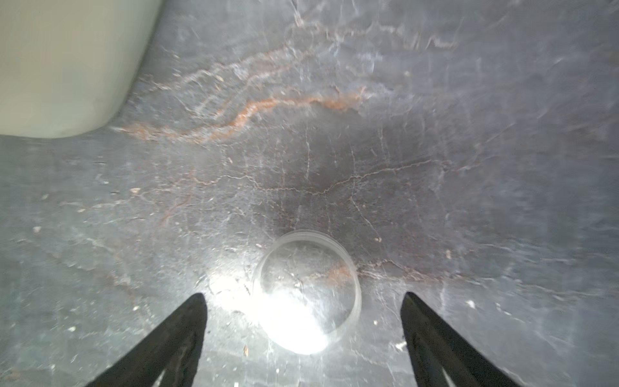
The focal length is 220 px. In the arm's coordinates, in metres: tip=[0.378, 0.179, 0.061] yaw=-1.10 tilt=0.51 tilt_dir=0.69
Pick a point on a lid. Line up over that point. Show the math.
Lid: pixel (301, 264)
Going straight down, the gripper lands at: (314, 274)
Error right in the picture ≈ -0.007 m
Error up in the picture ≈ 0.006 m
Picture right, in the arm's axes = (cos(yaw), sin(yaw)) = (cos(-1.10), sin(-1.10)) = (0.454, -0.891)
Picture up, in the arm's axes = (-sin(yaw), cos(yaw)) = (0.891, 0.454)
Move = error right × picture right + error up × picture up = -0.007 × (0.454, -0.891) + 0.006 × (0.891, 0.454) = (0.002, 0.009) m
Goal = tip + move = (0.378, 0.179) + (0.002, 0.009) = (0.380, 0.188) m
Length of the move = √(0.002² + 0.009²) = 0.009 m
Already lined up (within 0.02 m)? 0.009 < 0.02, so yes
